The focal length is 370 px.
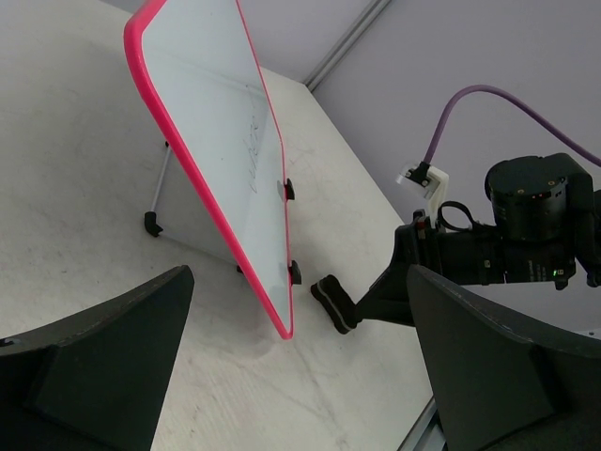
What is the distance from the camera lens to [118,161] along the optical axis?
37.6 centimetres

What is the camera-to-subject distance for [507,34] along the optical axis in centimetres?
72.8

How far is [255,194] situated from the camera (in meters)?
0.333

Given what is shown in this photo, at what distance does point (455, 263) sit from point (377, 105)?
645 mm

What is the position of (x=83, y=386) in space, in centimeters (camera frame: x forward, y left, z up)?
(7.6, 4.6, -3.2)

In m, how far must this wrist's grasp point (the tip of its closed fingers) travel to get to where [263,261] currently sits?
0.160

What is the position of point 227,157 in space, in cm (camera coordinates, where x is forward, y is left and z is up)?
(26.9, 5.5, 5.4)

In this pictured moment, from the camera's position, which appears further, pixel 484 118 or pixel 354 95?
pixel 354 95

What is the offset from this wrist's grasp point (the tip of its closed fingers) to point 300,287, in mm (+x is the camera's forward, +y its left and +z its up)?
(297, 0, -51)

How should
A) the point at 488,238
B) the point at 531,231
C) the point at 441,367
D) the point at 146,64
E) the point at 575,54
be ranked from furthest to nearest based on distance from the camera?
the point at 575,54 → the point at 488,238 → the point at 531,231 → the point at 146,64 → the point at 441,367

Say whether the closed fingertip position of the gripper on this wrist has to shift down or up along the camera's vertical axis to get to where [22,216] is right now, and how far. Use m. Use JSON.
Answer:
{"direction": "up", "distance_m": 0.029}

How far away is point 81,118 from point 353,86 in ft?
2.319

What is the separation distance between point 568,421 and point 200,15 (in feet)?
1.036

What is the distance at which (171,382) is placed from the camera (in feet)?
0.910

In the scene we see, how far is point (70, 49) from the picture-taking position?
16.95 inches

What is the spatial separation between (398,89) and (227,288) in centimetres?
69.9

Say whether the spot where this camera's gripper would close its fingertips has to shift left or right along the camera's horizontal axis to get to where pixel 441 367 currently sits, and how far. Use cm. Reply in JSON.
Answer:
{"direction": "right", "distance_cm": 4.5}

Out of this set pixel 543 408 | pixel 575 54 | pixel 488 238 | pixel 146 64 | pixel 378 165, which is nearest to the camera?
pixel 543 408

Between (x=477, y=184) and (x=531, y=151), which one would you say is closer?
(x=531, y=151)

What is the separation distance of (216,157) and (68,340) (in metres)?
0.183

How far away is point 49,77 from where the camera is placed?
0.382 m

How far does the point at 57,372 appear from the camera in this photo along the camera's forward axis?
0.225ft

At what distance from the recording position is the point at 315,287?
45.5 centimetres

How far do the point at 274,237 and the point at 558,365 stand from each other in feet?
1.049

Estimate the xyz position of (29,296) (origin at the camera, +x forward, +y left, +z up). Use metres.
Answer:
(0.249, 0.187, -0.044)

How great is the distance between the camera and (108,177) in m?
0.356

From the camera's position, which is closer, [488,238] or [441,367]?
[441,367]
